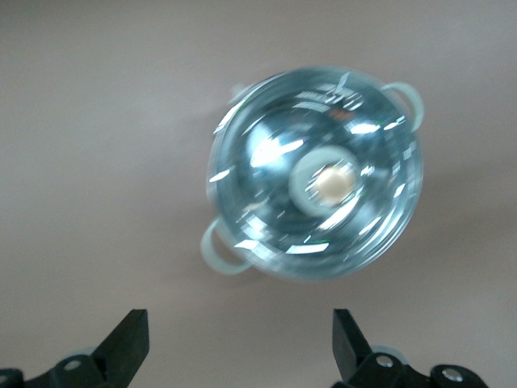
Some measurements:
Quick check: width of the lid? Use cm.
Answer:
~24.9 cm
Depth to the lid, please. Use cm.
Answer:
~37.4 cm
